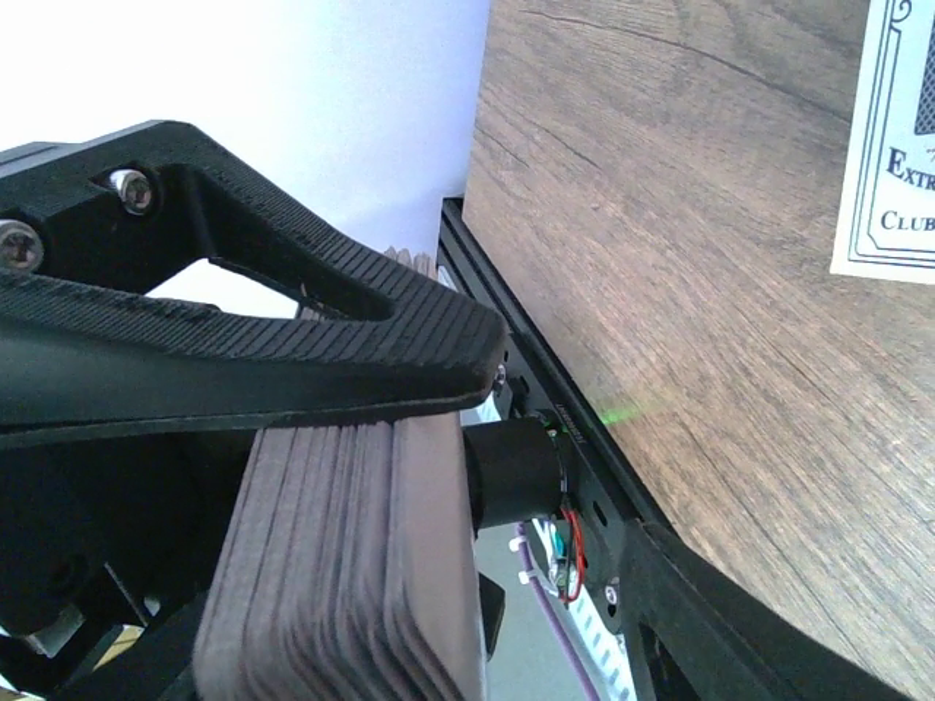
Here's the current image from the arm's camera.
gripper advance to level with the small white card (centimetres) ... 7
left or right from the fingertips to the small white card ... right
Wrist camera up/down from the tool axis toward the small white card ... up
